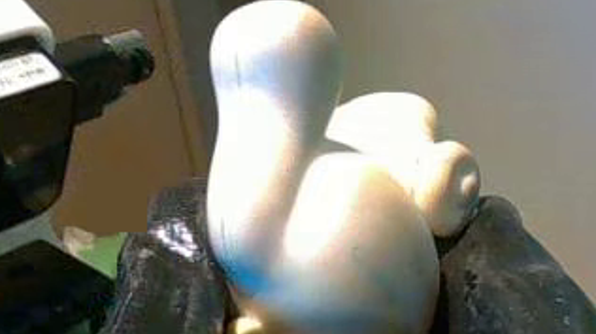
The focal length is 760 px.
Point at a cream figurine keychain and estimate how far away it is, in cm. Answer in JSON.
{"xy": [332, 193], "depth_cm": 7.7}
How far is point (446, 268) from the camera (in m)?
0.081
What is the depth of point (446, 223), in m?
0.082
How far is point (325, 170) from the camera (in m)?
0.079
